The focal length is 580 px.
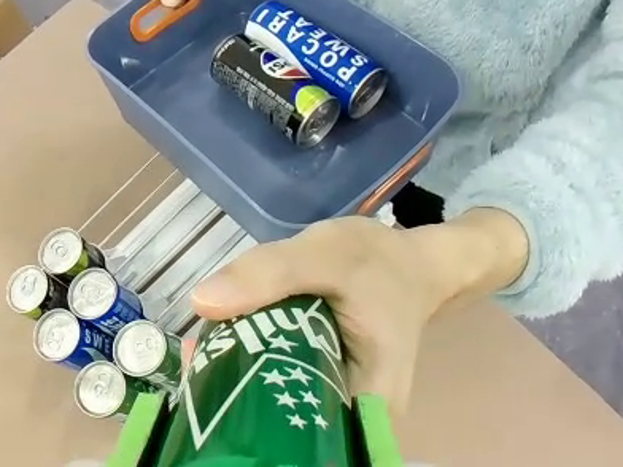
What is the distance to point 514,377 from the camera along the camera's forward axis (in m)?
0.59

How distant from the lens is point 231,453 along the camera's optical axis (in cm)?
10.0

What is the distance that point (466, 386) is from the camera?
0.59m

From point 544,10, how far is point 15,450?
0.72 m

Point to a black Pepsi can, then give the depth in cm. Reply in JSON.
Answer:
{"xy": [270, 94], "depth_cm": 45.8}

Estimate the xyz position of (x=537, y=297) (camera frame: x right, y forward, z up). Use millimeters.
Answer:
(125, 297, -34)

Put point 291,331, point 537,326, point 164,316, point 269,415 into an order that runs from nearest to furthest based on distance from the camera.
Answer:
1. point 269,415
2. point 291,331
3. point 164,316
4. point 537,326

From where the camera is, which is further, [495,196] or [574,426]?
[574,426]

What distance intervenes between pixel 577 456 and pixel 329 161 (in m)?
0.42

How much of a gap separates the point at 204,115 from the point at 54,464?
0.44 metres

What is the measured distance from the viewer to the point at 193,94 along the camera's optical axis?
0.52m

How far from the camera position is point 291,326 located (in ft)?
0.51

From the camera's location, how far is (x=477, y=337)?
2.002 feet

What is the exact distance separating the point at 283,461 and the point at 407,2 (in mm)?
456

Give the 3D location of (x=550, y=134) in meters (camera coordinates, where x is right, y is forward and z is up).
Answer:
(0.144, 0.321, 0.060)

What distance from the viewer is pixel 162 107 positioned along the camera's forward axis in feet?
1.68

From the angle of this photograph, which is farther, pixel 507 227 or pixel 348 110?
pixel 348 110

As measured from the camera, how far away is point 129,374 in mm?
481

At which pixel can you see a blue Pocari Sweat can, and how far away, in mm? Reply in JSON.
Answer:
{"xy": [318, 53], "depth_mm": 470}
